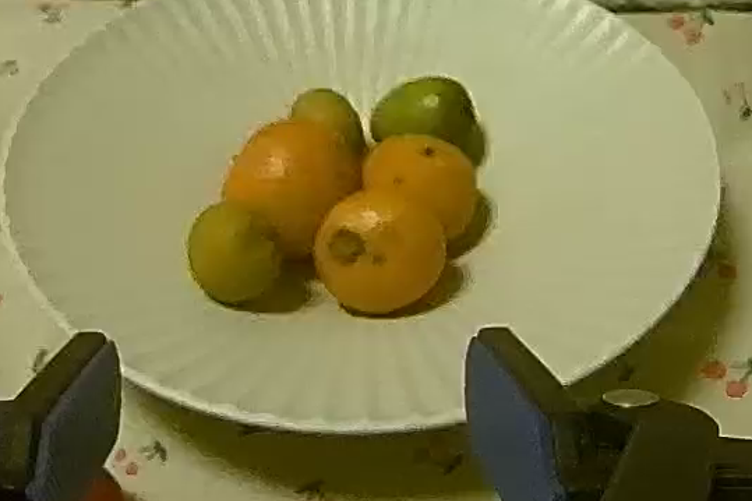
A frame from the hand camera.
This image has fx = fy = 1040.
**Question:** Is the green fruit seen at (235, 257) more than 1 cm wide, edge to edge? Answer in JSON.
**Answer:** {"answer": true}

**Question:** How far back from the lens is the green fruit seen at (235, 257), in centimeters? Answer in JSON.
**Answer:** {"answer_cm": 27}

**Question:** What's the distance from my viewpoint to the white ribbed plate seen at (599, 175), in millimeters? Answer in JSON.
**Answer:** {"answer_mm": 306}

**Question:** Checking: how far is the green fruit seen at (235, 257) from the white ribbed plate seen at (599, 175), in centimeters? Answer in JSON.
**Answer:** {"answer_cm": 11}

